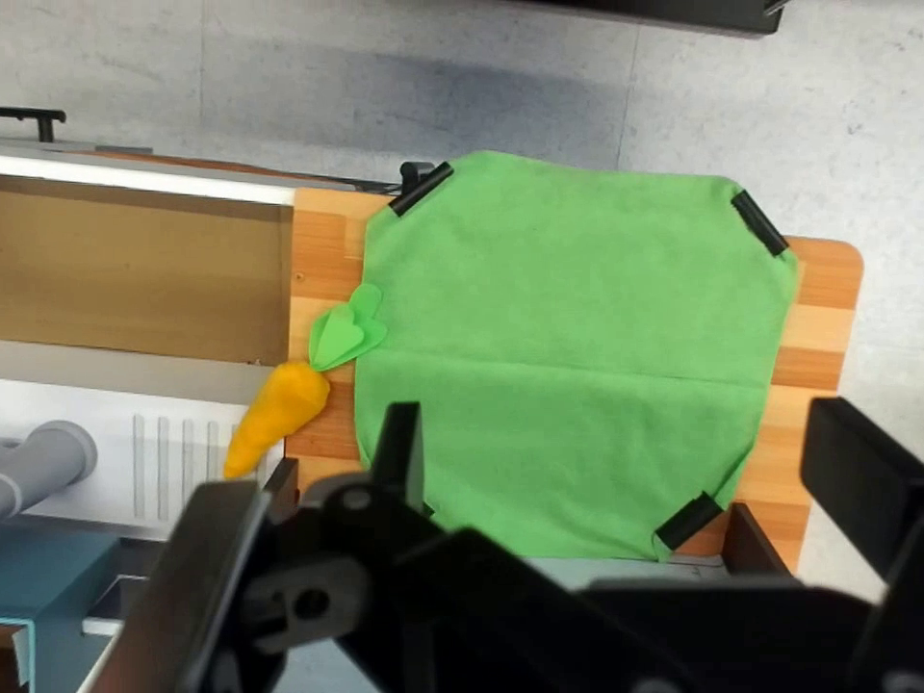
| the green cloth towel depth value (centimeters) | 49.9 |
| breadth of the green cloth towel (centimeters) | 27.7 |
